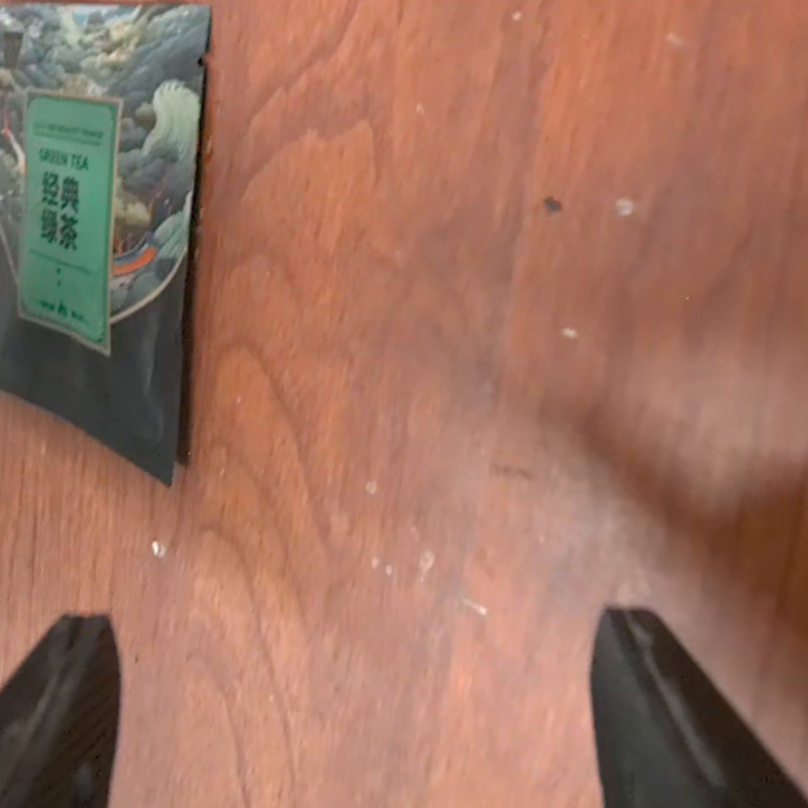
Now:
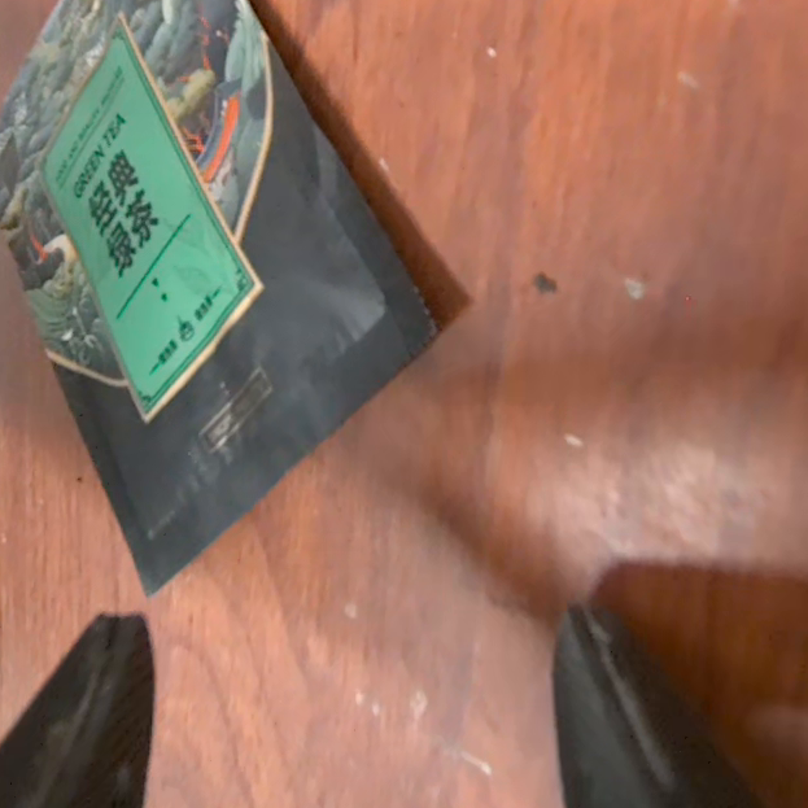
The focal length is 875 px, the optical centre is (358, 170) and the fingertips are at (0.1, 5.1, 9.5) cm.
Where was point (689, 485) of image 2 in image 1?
[661, 366]
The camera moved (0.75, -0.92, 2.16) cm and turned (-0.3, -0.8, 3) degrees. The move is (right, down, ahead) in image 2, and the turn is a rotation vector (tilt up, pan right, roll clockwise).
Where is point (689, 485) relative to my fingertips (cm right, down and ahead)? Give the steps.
In image 1: (661, 366)
Lens distortion: small
Without the rotation = (661, 366) rotated by (0.3, 0.8, -3) degrees = (684, 346)
Shift in y = 346 - 485 = -139 px
Pixels from centre = 346 - 170 = 176 px
Depth = (focal length · move down - pixels from centre · move ahead) / shift = (875 · (-0.92) - 176 · 2.16) / (-139) = (-805 - 380.16) / (-139) = -1185.16 / (-139) = 8.5 cm
Right of the camera ≈ 3.2 cm
Down from the camera ≈ 2.9 cm
From the fingertips = (right, down, depth) - fingertips = (3.2, 2.9, 8.5) - (0.1, 5.1, 9.5) = (3.1, -2.2, -1.0) cm
If I closed now, would that point be between the fingertips? no
